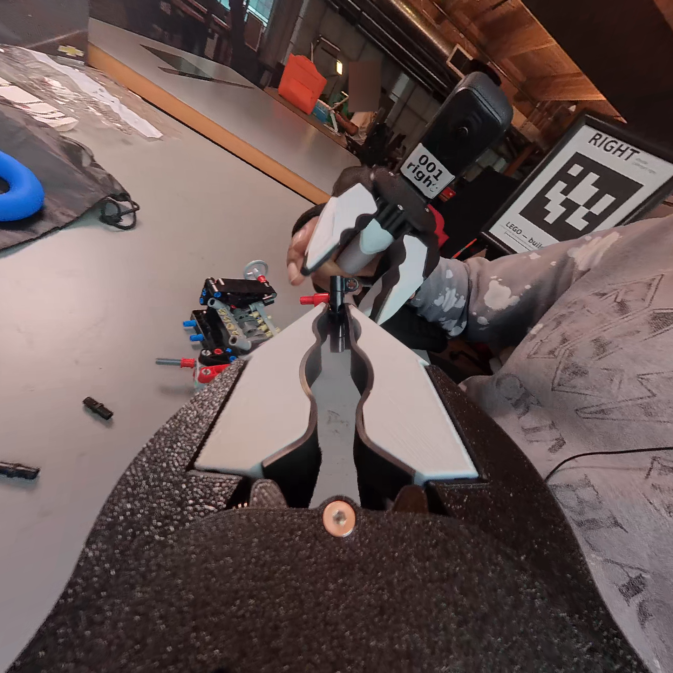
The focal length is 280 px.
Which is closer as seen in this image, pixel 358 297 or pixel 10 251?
pixel 10 251

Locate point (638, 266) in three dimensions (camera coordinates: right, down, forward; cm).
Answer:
(28.1, -6.5, 26.3)

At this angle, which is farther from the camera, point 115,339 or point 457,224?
point 457,224

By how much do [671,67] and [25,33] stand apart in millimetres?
4993

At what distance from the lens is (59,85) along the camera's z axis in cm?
35.8

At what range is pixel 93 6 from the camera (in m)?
2.27

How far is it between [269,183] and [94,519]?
23.76 inches

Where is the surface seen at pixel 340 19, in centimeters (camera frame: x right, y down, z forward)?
(6.7, -485.3, 431.7)

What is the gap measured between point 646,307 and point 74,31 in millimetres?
814

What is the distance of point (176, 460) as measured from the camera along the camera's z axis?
6.5cm

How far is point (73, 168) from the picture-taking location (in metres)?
0.25

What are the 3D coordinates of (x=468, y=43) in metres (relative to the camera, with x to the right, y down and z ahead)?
(2.168, -4.804, 4.638)

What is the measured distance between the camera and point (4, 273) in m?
0.18

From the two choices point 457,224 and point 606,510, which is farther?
point 457,224

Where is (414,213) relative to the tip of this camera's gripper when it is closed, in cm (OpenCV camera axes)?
(6.3, -8.5, 7.7)

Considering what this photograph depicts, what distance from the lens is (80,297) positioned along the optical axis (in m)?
0.20

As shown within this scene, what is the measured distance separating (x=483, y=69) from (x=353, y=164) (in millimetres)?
3505

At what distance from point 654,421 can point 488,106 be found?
237 mm

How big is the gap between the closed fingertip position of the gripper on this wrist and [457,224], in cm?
119.0

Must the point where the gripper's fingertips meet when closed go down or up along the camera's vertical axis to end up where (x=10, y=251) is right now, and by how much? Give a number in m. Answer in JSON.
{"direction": "up", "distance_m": 0.045}

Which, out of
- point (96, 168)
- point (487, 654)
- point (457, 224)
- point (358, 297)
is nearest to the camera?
point (487, 654)

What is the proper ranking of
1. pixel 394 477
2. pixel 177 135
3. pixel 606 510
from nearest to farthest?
1. pixel 394 477
2. pixel 606 510
3. pixel 177 135

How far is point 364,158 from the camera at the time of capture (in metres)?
3.15

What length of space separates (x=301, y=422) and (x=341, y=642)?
0.138 feet

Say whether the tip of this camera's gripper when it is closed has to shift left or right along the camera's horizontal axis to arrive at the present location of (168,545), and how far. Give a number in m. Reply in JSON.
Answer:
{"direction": "left", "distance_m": 0.029}

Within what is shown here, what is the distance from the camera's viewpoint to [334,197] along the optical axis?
0.619 ft

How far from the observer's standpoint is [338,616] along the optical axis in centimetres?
4.1
